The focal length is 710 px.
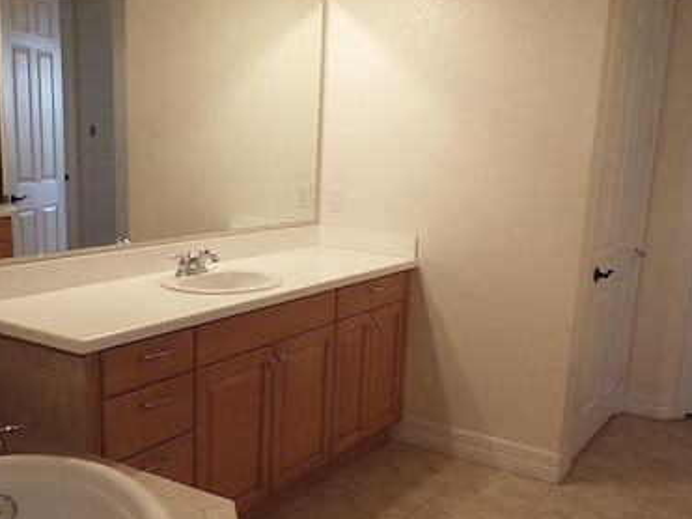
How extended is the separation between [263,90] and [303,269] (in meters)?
0.81

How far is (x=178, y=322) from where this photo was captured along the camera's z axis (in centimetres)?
192

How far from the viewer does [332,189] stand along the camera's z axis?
322cm

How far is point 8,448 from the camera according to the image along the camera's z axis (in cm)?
177

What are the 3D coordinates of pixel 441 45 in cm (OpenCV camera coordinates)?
(38, -85, 287)

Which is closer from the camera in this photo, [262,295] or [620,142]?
[262,295]

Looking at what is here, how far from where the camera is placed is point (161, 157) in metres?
2.58

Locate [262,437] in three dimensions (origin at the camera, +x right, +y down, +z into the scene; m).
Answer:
(-0.27, 0.58, 2.32)

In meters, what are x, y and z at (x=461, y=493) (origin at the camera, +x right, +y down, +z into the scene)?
(0.45, 0.91, 2.71)

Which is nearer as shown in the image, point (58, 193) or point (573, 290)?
point (58, 193)

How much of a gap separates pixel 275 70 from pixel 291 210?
59 cm

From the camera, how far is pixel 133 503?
56.3 inches

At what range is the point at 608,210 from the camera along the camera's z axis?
2.93 metres

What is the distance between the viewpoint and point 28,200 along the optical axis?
2.12 metres

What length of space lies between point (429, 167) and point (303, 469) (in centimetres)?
131

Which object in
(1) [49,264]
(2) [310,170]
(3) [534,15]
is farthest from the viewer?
(2) [310,170]

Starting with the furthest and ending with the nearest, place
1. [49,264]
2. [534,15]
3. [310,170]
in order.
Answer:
[310,170], [534,15], [49,264]

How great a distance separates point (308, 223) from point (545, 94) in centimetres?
116

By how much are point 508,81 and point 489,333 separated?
1.00m

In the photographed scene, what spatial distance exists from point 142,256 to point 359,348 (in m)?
0.88

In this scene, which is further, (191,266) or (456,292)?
(456,292)

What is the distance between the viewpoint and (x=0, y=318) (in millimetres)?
1838

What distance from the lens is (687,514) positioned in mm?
2604
